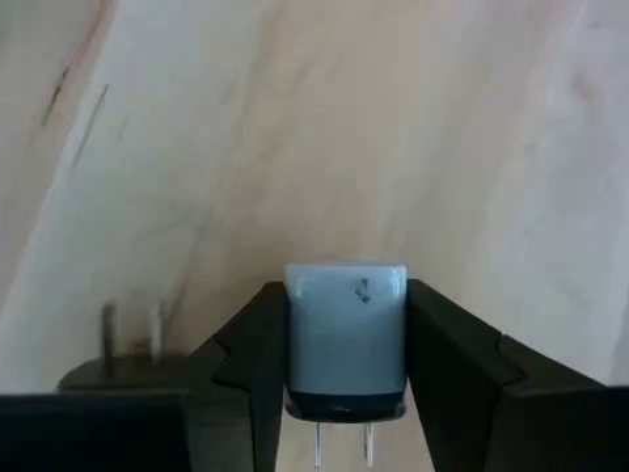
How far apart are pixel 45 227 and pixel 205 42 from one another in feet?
0.238

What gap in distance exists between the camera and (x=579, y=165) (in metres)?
0.146

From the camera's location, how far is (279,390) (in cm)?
8.7

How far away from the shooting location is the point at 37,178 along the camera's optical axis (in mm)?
123

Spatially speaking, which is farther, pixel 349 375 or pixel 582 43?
pixel 582 43

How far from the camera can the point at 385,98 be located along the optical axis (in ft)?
0.447

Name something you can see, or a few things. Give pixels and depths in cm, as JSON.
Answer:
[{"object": "white charger cube", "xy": [343, 340], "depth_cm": 9.7}]

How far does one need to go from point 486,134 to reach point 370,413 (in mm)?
98

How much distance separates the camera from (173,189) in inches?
5.07

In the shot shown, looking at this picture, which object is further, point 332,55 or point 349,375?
point 332,55

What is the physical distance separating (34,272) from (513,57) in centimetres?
16.5

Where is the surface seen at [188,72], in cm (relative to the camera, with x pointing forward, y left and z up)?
(13.0, 3.9, 5.0)

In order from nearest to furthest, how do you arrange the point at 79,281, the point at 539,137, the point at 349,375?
the point at 349,375
the point at 79,281
the point at 539,137

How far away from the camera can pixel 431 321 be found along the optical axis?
0.083 m

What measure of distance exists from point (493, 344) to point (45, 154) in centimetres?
12.8

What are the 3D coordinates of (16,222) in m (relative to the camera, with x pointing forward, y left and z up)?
(0.121, 0.085, 0.004)

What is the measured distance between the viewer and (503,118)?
14.4cm

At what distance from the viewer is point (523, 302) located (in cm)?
14.3
